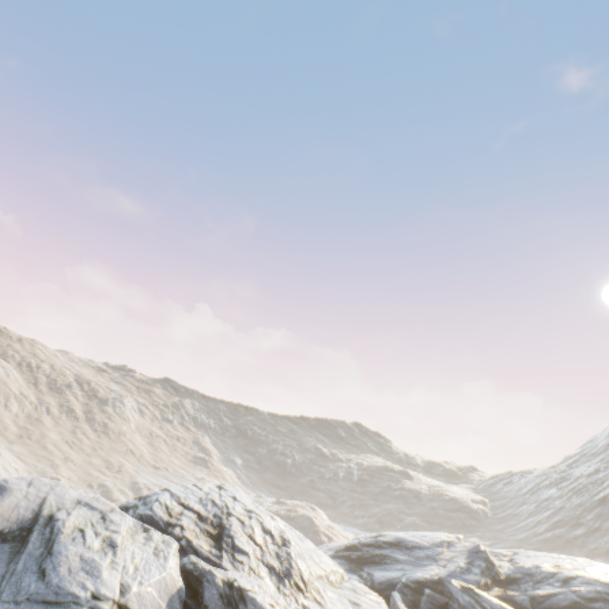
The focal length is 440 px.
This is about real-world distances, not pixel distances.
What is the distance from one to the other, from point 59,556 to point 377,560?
28.0 metres

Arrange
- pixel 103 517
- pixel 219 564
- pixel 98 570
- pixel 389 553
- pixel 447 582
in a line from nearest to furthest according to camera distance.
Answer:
1. pixel 98 570
2. pixel 103 517
3. pixel 219 564
4. pixel 447 582
5. pixel 389 553

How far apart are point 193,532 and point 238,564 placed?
2.81m

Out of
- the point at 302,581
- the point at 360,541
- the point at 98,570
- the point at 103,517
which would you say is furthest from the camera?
the point at 360,541

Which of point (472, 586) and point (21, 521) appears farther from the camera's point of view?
point (472, 586)

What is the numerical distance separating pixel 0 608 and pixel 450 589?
25.0 metres

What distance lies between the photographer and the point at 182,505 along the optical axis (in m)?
25.3

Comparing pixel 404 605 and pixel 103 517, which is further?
pixel 404 605

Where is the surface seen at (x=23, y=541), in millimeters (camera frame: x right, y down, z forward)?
(-10514, 8784, 15549)

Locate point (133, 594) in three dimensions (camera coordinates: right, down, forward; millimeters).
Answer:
(-6093, 10122, 15172)

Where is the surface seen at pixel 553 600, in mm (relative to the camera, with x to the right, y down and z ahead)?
(16985, 20520, 33508)

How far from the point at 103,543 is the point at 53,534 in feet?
6.17

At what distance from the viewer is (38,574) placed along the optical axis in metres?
14.1

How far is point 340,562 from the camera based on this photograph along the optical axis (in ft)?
123

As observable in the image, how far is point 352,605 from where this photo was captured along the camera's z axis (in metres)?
25.8

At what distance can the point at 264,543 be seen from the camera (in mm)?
25576

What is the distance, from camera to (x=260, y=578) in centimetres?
2225

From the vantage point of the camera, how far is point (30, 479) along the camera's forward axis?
734 inches

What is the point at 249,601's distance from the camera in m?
18.1

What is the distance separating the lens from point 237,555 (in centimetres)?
2272

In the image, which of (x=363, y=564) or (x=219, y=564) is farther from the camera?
(x=363, y=564)

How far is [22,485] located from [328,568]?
21262 mm

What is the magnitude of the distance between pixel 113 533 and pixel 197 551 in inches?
216
